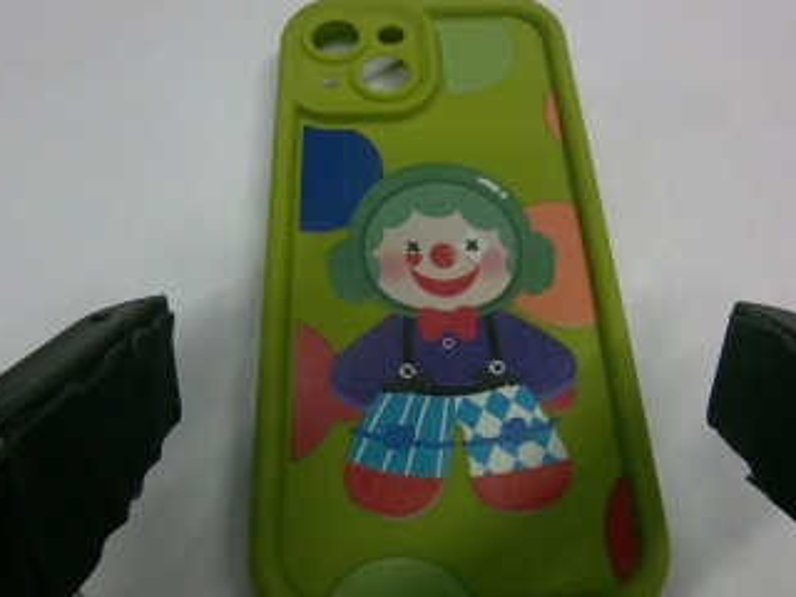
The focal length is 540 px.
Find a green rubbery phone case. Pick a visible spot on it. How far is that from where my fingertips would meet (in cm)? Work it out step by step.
Where the fingertips would meet: pixel (439, 335), depth: about 11.4 cm
Green rubbery phone case: pixel (456, 476), depth: about 10.1 cm
Ahead = object depth - fingertip depth = 10.1 - 11.4 = -1.3 cm
Right of the fingertips: about 0.2 cm
Down from the fingertips: about 2.6 cm
Distance = sqrt(ahead^2 + right^2 + down^2) = sqrt((-1.3)^2 + 0.2^2 + 2.6^2) = 2.9 cm
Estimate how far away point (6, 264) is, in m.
0.131
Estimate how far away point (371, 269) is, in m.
0.117
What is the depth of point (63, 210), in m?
0.137
